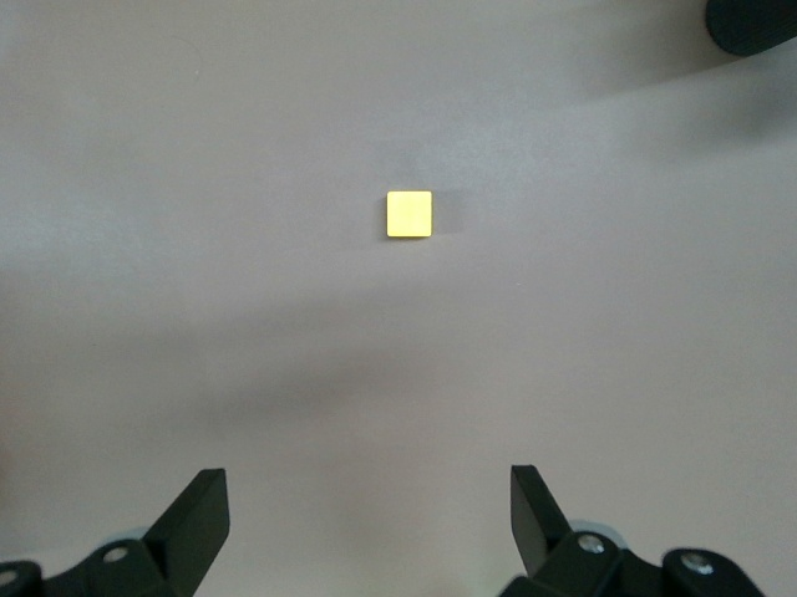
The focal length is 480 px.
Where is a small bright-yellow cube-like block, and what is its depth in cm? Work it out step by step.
Position in the image: (407, 205)
Edge pixels: (409, 190), (409, 236)
Size in pixels = 236 - 190 = 46 px
Actual size: about 5.2 cm
Depth = focal length * actual size / size in pixels = 480 * 5.2 / 46 = 54.3 cm
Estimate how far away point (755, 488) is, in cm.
62.6
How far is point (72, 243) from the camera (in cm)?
59.3
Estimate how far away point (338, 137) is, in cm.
56.9
